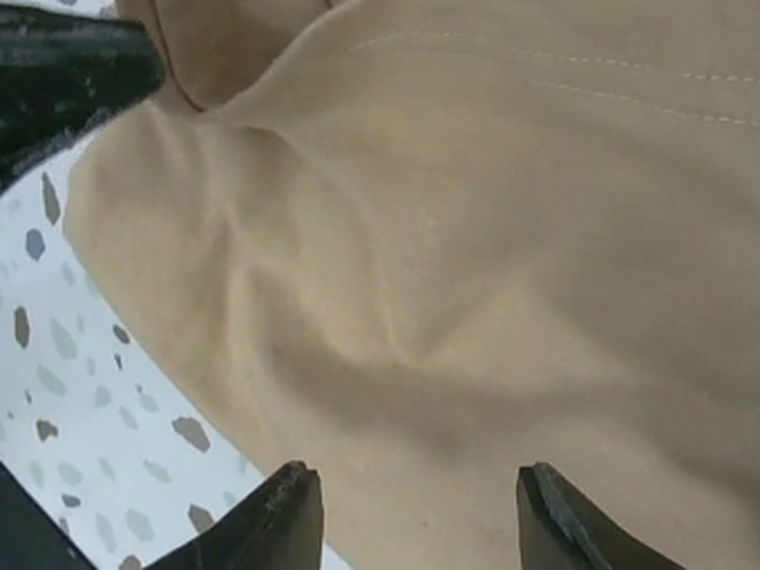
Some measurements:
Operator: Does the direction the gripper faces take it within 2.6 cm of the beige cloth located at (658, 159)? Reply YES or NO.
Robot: NO
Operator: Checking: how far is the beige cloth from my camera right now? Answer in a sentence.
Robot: I'd estimate 16.4 cm.
